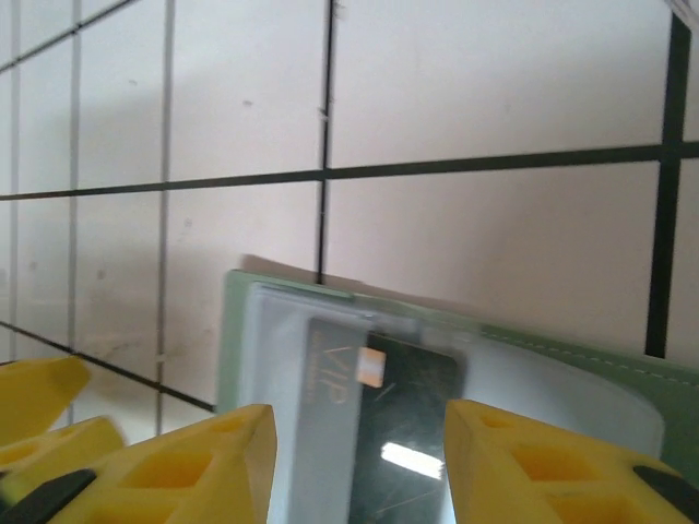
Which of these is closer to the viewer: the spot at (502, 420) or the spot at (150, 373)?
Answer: The spot at (502, 420)
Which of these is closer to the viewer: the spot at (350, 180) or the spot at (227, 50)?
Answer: The spot at (350, 180)
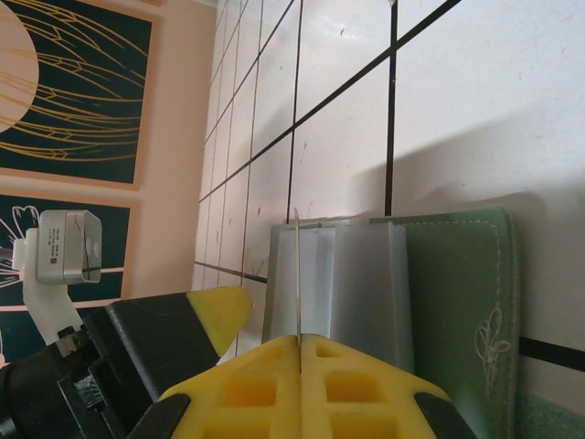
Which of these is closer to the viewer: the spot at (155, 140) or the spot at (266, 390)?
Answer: The spot at (266, 390)
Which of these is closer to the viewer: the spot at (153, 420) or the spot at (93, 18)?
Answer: The spot at (153, 420)
